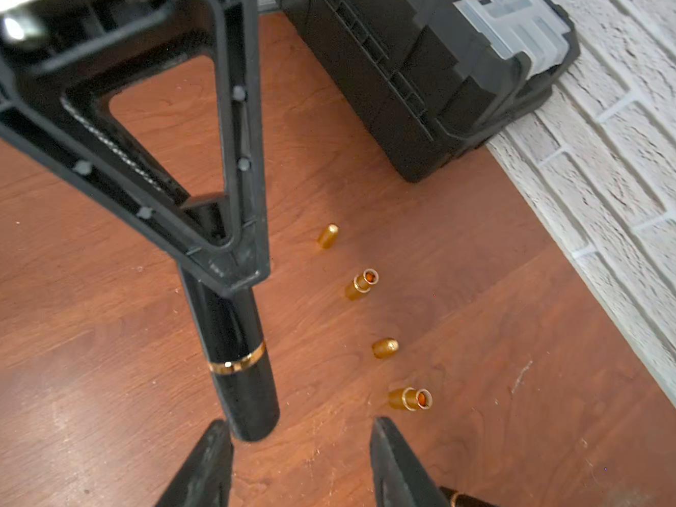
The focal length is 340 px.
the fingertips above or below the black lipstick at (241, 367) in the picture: below
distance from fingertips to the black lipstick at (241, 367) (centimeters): 3
